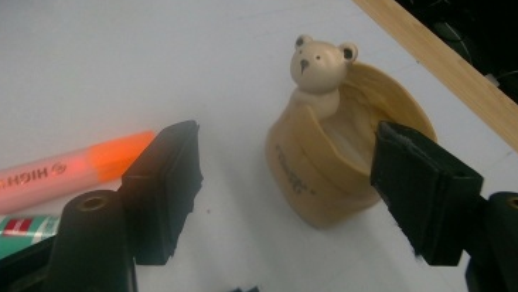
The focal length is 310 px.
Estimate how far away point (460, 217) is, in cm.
7.2
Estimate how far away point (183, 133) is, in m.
0.094
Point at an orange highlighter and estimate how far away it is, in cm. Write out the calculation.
Pixel: (54, 172)
Edges: (53, 158), (63, 194)
Size in pixels = √((63 - 53)² + (194 - 158)²) = 37 px
True size ≈ 2.2 cm
Depth = focal length × true size / size in pixels = 310 × 2.2 / 37 = 18.4 cm
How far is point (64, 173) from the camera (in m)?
0.177
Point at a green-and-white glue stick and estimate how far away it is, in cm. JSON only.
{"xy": [4, 237], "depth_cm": 14.3}
